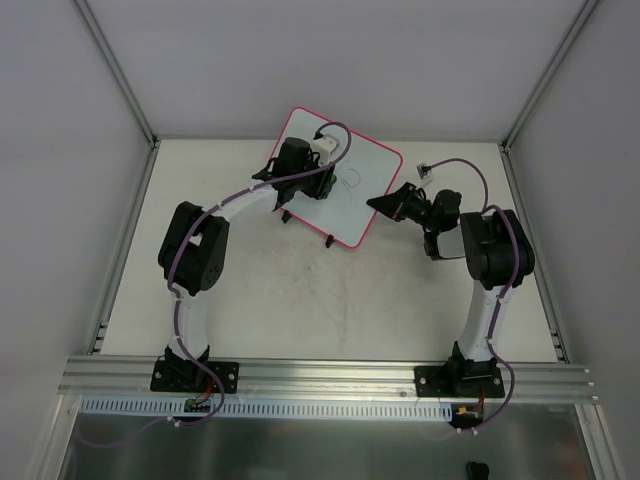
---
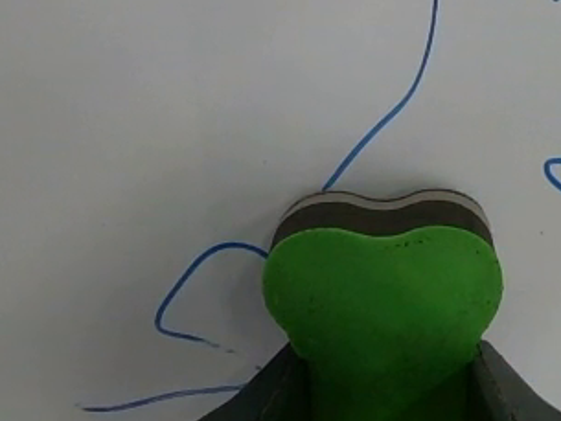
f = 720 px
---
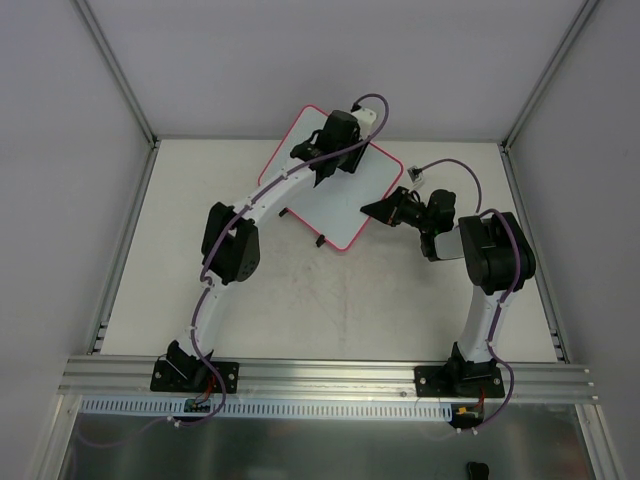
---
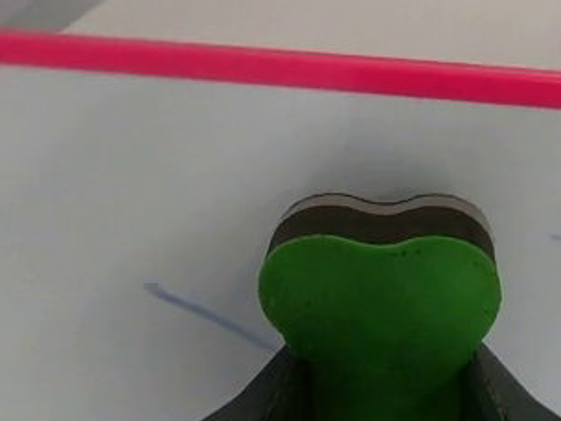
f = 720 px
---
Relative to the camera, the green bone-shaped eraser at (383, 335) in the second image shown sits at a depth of 125 millimeters.
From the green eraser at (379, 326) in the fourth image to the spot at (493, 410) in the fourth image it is 30 millimeters.
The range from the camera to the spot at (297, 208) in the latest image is 136 millimeters.
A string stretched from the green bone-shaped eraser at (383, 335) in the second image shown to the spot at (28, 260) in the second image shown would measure 65 millimeters.
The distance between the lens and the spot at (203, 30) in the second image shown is 118 millimeters.
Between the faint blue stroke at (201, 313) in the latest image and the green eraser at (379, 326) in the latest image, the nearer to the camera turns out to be the green eraser.
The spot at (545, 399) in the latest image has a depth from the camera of 146 millimeters.
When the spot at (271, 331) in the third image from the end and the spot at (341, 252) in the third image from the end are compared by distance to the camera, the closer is the spot at (341, 252) in the third image from the end.
